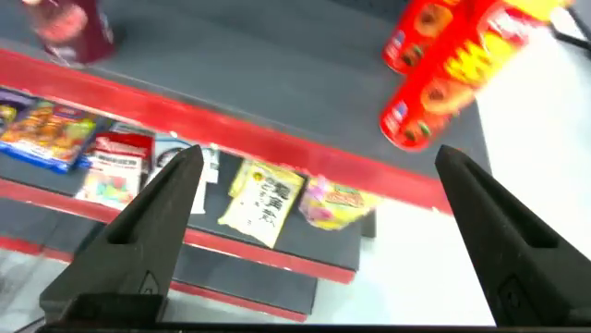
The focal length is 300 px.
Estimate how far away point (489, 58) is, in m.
0.250
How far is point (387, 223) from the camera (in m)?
1.371
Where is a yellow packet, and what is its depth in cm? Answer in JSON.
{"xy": [259, 207], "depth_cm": 70.4}
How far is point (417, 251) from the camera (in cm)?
134.5
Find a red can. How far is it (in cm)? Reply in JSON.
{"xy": [483, 37], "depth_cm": 24.0}
